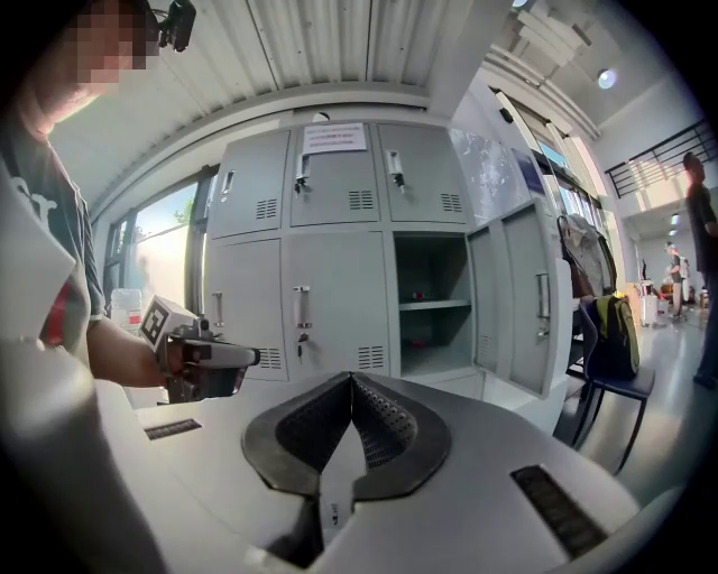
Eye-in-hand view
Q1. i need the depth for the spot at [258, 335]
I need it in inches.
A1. 17.5

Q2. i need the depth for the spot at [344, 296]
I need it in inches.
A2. 17.6

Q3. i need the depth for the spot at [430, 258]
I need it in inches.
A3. 33.2

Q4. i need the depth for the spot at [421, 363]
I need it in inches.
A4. 20.9

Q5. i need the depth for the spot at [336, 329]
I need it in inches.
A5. 17.3

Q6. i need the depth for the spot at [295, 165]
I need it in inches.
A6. 18.6

